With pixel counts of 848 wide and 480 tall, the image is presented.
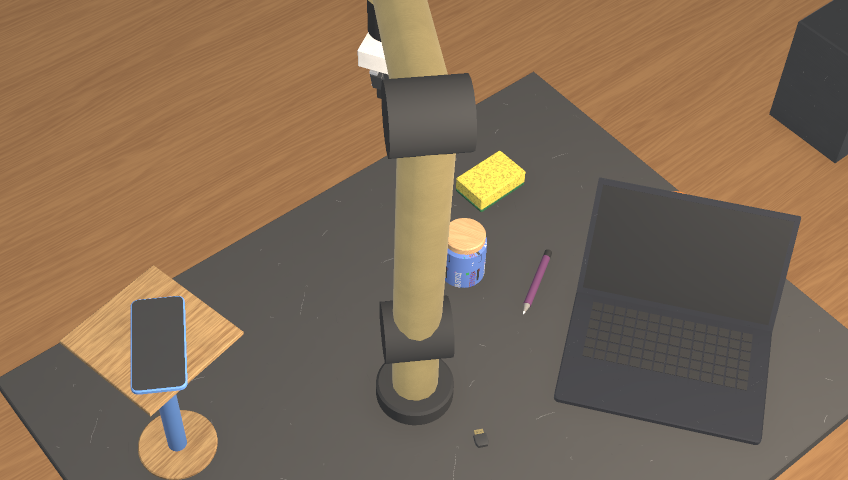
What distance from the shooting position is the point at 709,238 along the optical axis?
83.92 inches

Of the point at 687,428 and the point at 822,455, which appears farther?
the point at 822,455

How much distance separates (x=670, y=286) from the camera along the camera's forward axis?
85.39 inches

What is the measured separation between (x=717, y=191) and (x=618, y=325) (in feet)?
4.55

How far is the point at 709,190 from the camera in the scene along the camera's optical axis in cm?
344.9

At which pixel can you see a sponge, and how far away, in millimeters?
(490, 181), 2325 millimeters

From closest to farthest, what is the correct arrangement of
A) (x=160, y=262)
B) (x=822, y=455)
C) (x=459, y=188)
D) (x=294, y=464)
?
1. (x=294, y=464)
2. (x=459, y=188)
3. (x=822, y=455)
4. (x=160, y=262)

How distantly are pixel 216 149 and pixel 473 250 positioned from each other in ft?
5.00

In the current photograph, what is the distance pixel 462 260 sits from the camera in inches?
84.81

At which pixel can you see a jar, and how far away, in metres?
(465, 253), 2.145 metres

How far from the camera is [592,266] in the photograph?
7.166ft

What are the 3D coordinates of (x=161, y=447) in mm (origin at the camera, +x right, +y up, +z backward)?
(-398, -315, -2004)

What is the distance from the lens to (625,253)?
2.17m

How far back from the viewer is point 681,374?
2.10 metres

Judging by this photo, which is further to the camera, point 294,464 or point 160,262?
point 160,262

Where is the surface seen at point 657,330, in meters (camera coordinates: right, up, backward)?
(0.381, -0.148, -2.155)

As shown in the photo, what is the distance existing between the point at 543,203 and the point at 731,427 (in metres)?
0.53

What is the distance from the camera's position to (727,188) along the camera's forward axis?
3.46 m

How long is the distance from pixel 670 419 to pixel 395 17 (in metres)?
0.80
